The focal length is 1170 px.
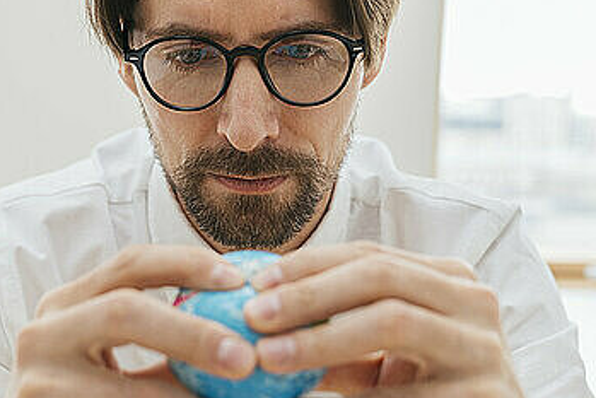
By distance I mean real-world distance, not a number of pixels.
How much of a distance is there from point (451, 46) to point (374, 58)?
1657 millimetres

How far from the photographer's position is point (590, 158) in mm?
3374

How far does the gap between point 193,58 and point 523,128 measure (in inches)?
77.7

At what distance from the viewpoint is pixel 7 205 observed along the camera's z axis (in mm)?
1697

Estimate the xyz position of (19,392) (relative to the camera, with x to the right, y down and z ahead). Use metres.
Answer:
(-0.24, 0.17, 1.01)

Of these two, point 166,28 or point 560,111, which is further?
point 560,111

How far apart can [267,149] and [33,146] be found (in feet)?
3.85

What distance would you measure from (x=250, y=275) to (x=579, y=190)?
244 centimetres

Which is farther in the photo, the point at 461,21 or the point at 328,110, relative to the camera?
the point at 461,21

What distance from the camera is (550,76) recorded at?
3.30 meters

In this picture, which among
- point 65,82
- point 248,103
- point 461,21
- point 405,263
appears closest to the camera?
point 405,263

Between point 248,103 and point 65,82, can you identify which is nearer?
point 248,103

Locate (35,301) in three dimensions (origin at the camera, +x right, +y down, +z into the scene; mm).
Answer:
(-377, 147, 1656)

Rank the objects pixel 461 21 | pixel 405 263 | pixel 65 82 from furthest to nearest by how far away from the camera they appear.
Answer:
pixel 461 21
pixel 65 82
pixel 405 263

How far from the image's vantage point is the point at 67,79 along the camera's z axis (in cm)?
256

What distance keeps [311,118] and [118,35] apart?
0.37 m

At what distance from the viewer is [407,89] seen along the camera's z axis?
2751 mm

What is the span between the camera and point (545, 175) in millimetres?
3374

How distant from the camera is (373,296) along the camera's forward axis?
988 mm

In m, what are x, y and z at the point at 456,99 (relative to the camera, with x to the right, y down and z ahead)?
(0.44, -0.27, 3.29)

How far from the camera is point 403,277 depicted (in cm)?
100

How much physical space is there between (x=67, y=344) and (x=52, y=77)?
1652 mm

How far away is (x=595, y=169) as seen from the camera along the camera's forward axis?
3390 mm
